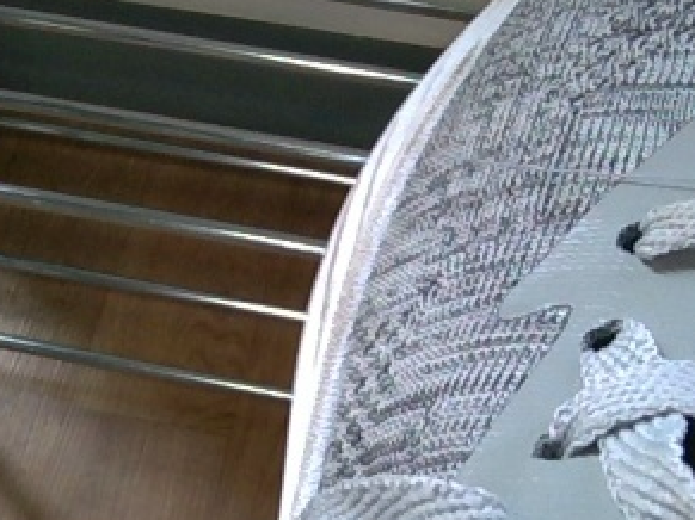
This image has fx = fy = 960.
Is distance camera to the spot at pixel (383, 454) smaller than 5 centimeters?
=> no
Work out how far the spot at pixel (622, 387) is from the camera's viewpoint. I need it in cm.
=> 8.4
I'd like the distance from the camera to the spot at pixel (364, 356). I need it in cm.
=> 11.5
When you look at this picture and think about how far things are from the camera, which would you say is nearer, the spot at pixel (517, 63) or the spot at pixel (607, 189)?
=> spot at pixel (607, 189)
The spot at pixel (591, 13) or the spot at pixel (388, 437), which one's closer?
=> spot at pixel (388, 437)
need distance the spot at pixel (517, 63) to the spot at pixel (383, 454)
I need it in cm.
=> 6.1
